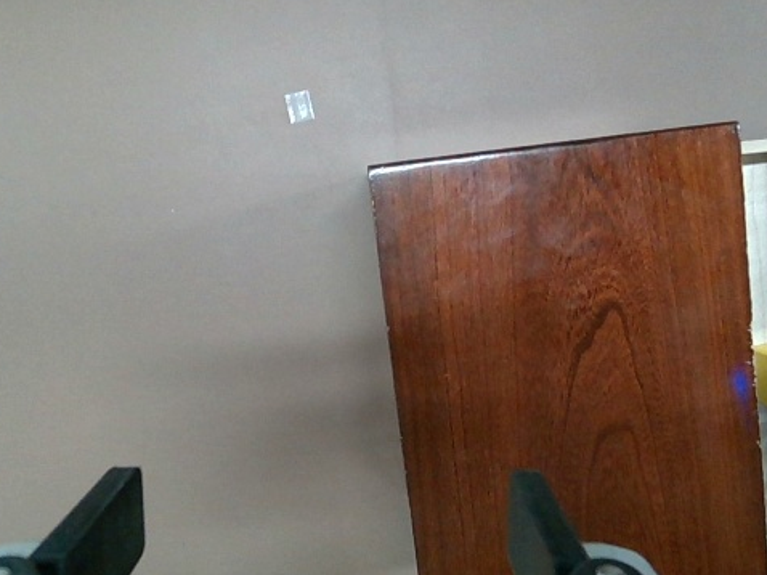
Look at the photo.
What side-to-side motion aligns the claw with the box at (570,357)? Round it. right 0.15 metres
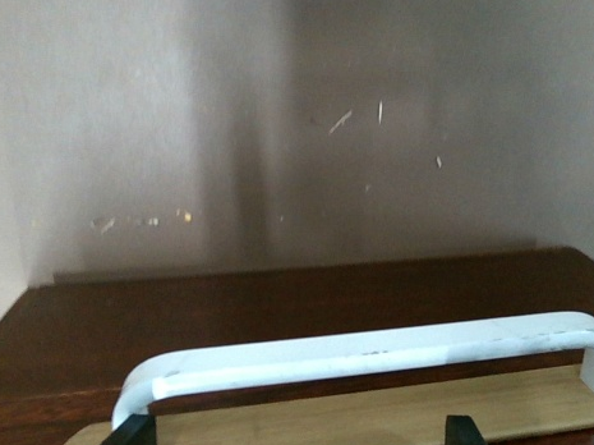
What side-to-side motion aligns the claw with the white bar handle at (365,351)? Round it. right 0.02 metres
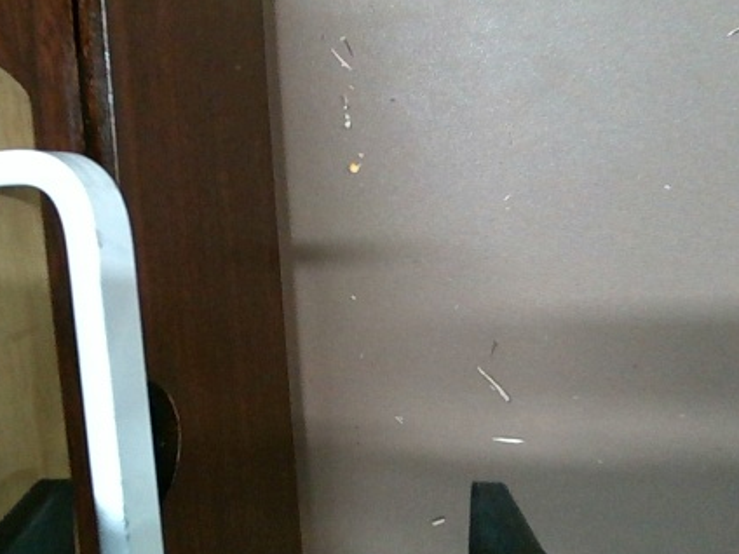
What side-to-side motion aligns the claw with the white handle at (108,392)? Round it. left 0.03 metres
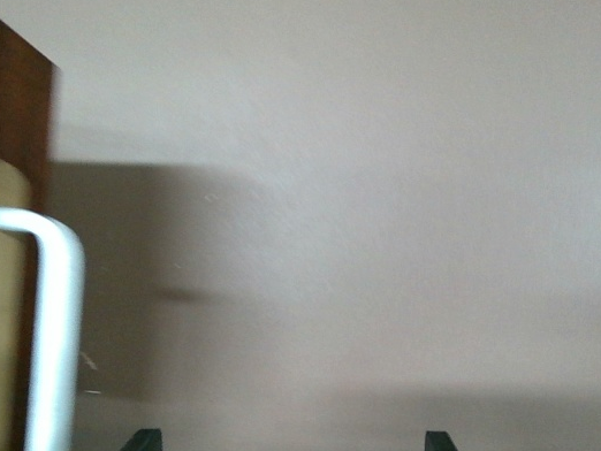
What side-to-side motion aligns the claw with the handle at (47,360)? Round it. left 0.10 metres
